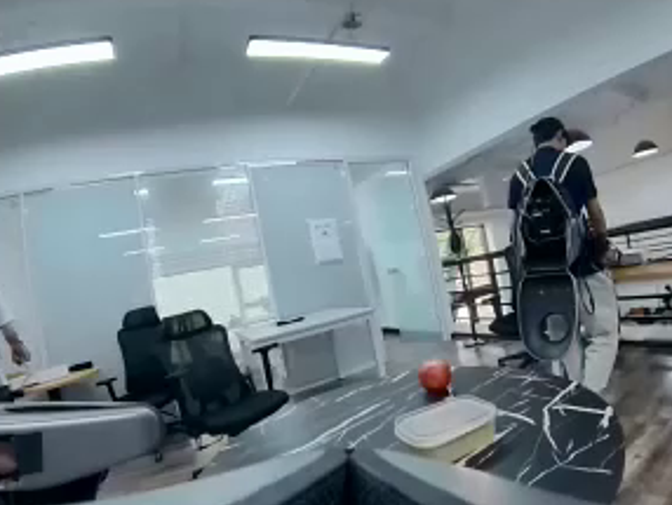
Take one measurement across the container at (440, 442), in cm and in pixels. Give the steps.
True size ~ 16.6 cm
Edges: (395, 429), (492, 429)
Size in the image = 492 - 395 = 97 px
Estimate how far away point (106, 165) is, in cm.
290.0
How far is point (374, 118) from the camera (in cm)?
423.3
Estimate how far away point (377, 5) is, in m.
3.05
